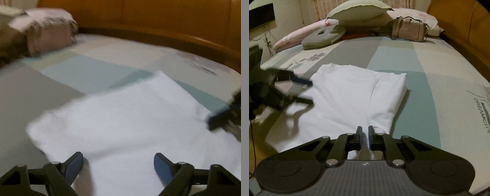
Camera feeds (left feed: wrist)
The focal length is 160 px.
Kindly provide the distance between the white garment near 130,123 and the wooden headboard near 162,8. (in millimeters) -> 628 millimetres
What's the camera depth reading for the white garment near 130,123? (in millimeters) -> 202 millimetres
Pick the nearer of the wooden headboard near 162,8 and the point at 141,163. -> the point at 141,163
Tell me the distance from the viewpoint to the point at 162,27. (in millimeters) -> 644 millimetres
